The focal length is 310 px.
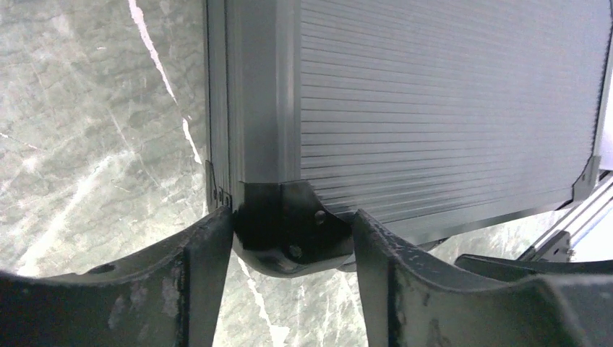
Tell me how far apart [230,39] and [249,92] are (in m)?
0.025

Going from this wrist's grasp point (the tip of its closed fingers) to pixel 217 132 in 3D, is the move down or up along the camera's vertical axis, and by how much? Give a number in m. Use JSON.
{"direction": "up", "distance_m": 0.038}

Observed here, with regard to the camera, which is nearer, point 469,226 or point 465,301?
point 465,301

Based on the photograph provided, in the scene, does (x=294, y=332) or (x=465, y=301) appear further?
(x=294, y=332)

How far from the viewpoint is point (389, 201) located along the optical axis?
163mm

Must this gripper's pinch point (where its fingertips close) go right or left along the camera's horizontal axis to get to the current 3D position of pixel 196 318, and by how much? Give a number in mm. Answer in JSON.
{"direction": "left", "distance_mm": 27}

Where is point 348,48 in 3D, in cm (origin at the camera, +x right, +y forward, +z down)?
(1.9, 13.9, -5.7)

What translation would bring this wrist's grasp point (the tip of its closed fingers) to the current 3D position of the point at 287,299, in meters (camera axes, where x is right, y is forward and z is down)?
(-0.009, 0.108, 0.085)

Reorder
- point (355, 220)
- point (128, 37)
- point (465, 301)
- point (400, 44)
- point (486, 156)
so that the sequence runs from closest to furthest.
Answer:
point (465, 301) < point (355, 220) < point (400, 44) < point (128, 37) < point (486, 156)

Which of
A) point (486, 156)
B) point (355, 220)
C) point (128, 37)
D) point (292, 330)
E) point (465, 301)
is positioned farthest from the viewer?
point (292, 330)

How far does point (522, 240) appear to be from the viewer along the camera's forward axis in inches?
17.04

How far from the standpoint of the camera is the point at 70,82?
0.551 ft

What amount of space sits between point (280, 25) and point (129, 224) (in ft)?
0.496

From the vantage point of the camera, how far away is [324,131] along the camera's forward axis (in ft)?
0.453

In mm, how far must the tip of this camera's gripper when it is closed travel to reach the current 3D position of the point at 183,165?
94

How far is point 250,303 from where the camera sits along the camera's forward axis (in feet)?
0.793

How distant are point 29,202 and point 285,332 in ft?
0.659

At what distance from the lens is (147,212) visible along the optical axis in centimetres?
19.6

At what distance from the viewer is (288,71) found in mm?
125

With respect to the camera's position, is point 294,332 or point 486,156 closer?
point 486,156

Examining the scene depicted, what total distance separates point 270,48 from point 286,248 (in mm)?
82

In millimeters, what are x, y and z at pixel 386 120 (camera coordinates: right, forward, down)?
(40, 155, -27)

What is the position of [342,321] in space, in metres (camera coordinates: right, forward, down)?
(0.034, 0.291, 0.137)

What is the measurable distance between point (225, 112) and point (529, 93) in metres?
0.206

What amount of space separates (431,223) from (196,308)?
0.452 ft

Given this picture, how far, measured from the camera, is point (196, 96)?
200 mm

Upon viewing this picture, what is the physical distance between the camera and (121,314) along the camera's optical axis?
57 millimetres
